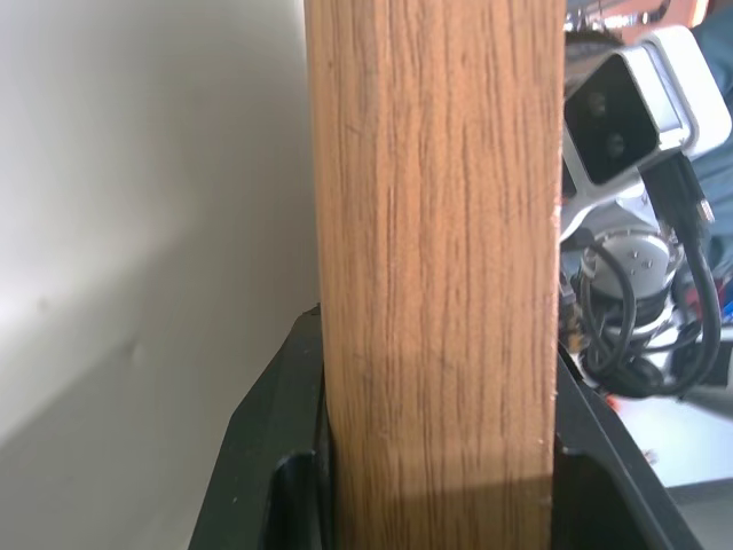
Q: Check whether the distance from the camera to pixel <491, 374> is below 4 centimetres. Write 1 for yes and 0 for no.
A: 0
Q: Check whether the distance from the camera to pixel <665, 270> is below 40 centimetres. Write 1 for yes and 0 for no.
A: 1
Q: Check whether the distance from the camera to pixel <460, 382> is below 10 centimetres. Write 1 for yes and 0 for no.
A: 1
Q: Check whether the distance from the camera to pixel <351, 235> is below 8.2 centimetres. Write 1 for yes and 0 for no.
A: 1
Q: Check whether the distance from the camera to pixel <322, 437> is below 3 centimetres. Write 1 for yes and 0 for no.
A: 0
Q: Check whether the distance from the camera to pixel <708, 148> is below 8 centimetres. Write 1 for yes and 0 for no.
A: 0
